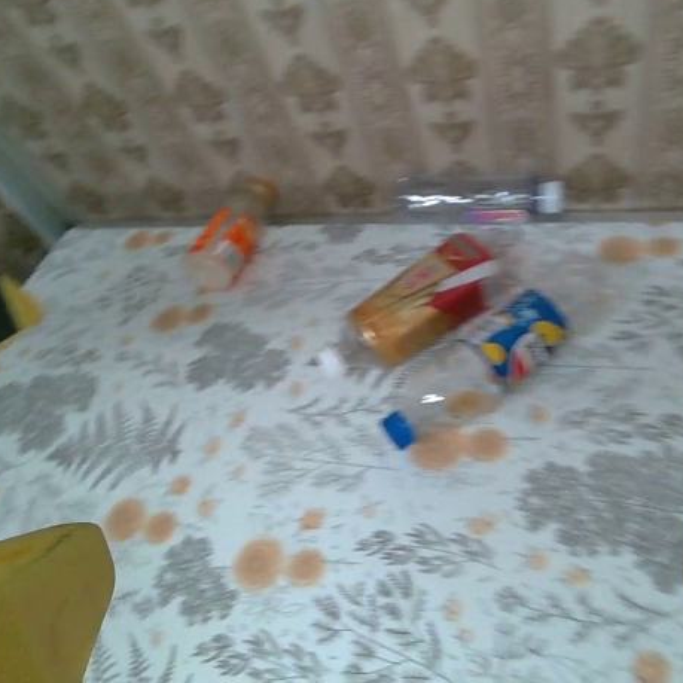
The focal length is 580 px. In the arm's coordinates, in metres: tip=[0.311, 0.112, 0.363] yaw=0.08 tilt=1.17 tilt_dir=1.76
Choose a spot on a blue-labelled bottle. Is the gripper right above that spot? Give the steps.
Blue-labelled bottle: pixel (491, 363)
Spot straight below the gripper: below the image
Offset right in the image ≈ 0.007 m
Offset up in the image ≈ 0.246 m
Image right, in the arm's axes = (cos(yaw), sin(yaw)) = (cos(0.08), sin(0.08)) = (0.997, 0.080)
Image up, in the arm's axes = (-sin(yaw), cos(yaw)) = (-0.080, 0.997)
Move = offset right * image right + offset up * image up = 0.007 * (0.997, 0.080) + 0.246 * (-0.080, 0.997) = (-0.013, 0.246) m
Target = tip + move = (0.311, 0.112) + (-0.013, 0.246) = (0.298, 0.358) m
Distance to move = sqrt((-0.013)^2 + 0.246^2) = 0.246 m
Lined up (within 0.02 m)? 0.246 >= 0.02, so no
